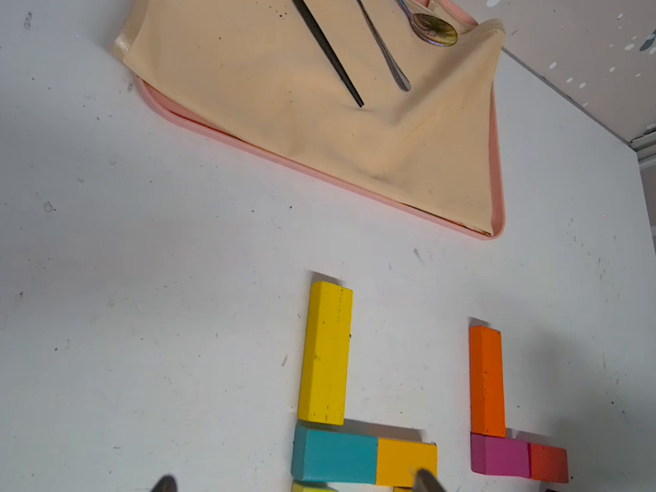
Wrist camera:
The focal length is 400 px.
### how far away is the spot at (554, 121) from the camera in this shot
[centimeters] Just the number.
60.8

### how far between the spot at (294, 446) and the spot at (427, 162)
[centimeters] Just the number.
27.0

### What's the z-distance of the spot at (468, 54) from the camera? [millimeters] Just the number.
453

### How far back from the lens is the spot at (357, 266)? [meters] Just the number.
0.327

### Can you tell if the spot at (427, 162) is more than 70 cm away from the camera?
no

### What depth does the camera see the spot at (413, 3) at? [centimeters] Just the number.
45.9

